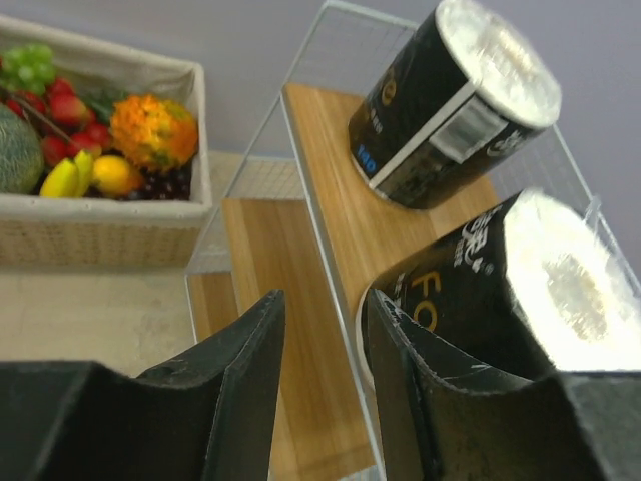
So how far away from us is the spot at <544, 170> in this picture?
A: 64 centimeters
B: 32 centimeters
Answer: B
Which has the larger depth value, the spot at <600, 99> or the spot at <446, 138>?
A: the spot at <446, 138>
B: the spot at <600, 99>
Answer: B
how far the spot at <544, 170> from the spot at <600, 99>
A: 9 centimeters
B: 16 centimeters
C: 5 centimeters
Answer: B
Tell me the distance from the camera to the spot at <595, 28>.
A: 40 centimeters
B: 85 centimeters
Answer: A
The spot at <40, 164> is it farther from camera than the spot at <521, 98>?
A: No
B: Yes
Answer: B
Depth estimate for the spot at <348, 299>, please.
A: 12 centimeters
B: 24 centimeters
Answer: B
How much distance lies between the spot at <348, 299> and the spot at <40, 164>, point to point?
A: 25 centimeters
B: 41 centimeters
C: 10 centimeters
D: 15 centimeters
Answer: B
